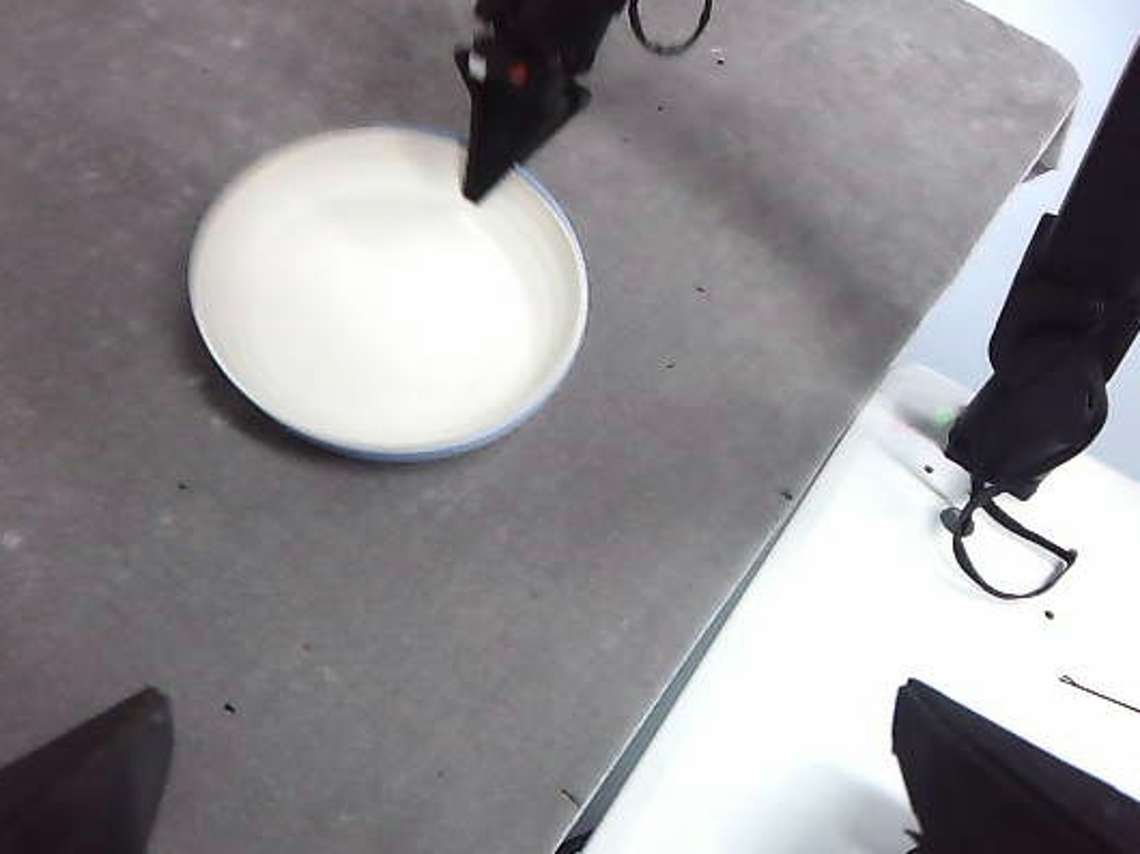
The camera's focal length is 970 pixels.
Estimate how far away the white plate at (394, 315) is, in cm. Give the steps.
Actual size ≈ 22.3 cm
Edge pixels: (212, 206), (562, 377)
Size in pixels = √((562 - 212)² + (377 - 206)²) = 390 px
Distance = focal length × actual size / size in pixels = 970 × 22.3 / 390 = 55.5 cm
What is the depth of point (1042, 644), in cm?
53.6
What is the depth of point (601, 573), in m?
0.51
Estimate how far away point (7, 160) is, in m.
0.60
